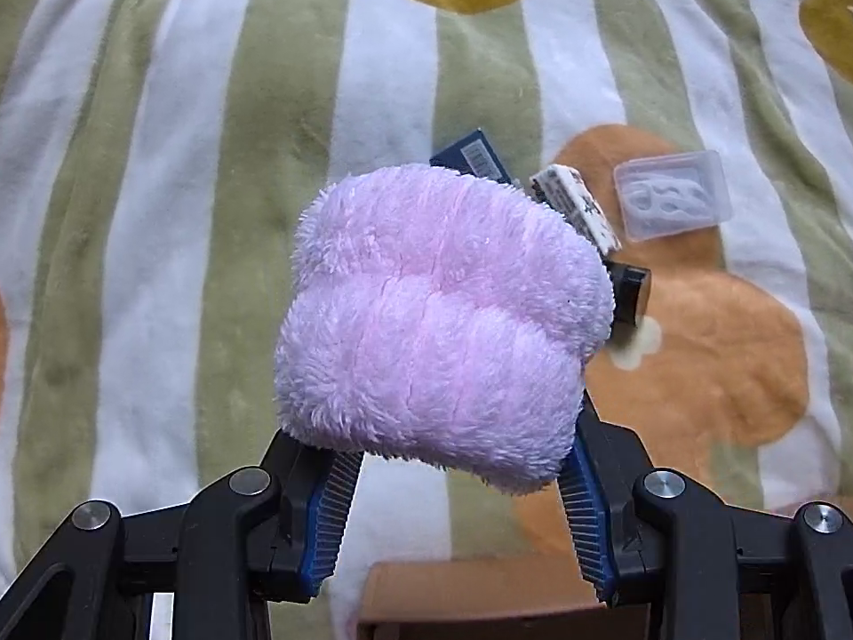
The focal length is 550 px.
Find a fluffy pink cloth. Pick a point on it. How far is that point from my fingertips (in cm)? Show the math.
Where the fingertips would meet: at (456, 388), depth: about 13.1 cm
Fluffy pink cloth: at (450, 314), depth: about 8.0 cm
Forward = object depth - fingertip depth = 8.0 - 13.1 = -5.1 cm
Right of the fingertips: about -0.1 cm
Down from the fingertips: about -2.5 cm
Total distance = sqrt(forward^2 + right^2 + down^2) = sqrt((-5.1)^2 + (-0.1)^2 + (-2.5)^2) = 5.7 cm
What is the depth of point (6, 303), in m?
0.26
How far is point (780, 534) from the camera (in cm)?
6.6
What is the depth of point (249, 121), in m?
0.32
